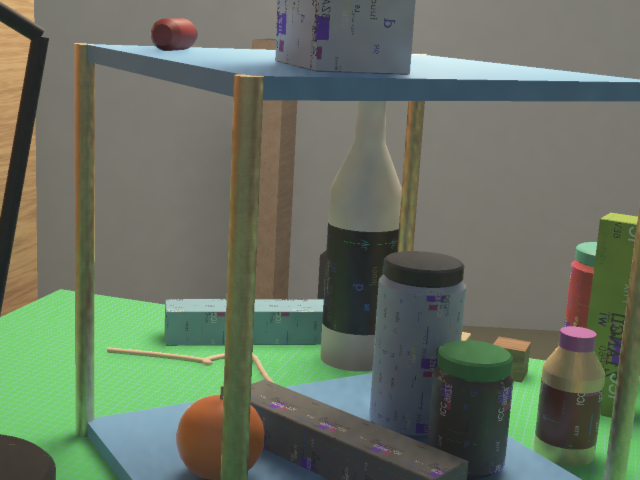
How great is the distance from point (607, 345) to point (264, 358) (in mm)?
354

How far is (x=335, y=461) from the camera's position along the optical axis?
751mm

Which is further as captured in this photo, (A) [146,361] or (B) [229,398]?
(A) [146,361]

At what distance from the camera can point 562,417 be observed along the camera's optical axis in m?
0.829

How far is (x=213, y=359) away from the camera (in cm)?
103.2

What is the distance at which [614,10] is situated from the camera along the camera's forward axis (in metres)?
3.976

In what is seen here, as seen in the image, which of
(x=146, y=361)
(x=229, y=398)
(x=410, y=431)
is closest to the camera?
(x=229, y=398)

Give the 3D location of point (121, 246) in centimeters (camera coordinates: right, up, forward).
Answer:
(-85.4, -2.8, 423.0)

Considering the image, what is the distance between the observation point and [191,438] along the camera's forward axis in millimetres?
724

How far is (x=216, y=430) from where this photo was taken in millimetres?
720

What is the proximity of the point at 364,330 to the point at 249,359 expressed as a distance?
47.1cm

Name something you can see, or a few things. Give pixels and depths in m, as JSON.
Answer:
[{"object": "plug", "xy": [173, 34], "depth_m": 0.722}, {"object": "bottle", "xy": [359, 242], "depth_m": 0.997}]

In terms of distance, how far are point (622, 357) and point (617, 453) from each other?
2.95 inches

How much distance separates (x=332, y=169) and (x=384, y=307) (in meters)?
3.331

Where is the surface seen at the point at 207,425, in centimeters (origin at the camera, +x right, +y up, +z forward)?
(-8.3, -13.6, 72.2)

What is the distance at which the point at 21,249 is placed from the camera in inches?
48.65

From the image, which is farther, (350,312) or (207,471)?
(350,312)

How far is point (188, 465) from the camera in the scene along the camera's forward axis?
0.734 m
